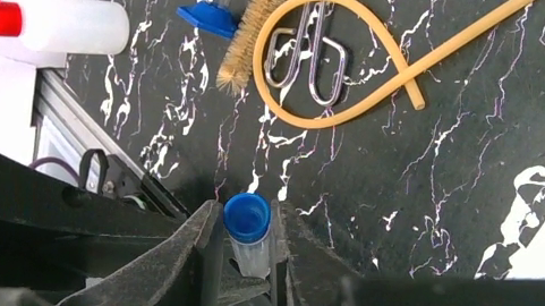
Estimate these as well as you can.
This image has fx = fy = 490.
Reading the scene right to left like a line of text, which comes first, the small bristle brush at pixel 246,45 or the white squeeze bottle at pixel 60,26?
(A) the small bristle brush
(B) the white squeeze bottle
A
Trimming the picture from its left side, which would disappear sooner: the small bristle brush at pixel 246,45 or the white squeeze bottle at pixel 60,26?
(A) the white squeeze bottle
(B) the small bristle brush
A
